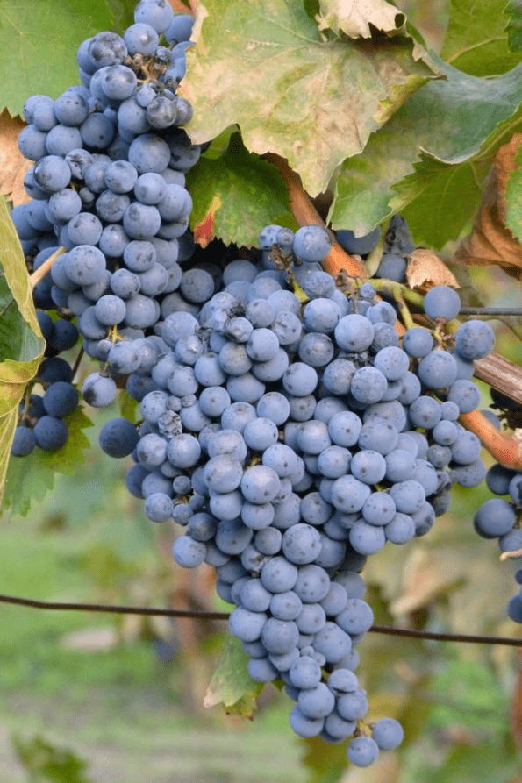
Query: The grape bunch at <302, 459>: how wide? Round it. Reply in plain English.
Result: The true width of the grape bunch at <302, 459> is 13 centimetres.
Query: What's the range from the camera to the dried brown leaf at <428, 271>? Round it. Reply in plain English.
Result: From the lens, the dried brown leaf at <428, 271> is about 46 centimetres away.
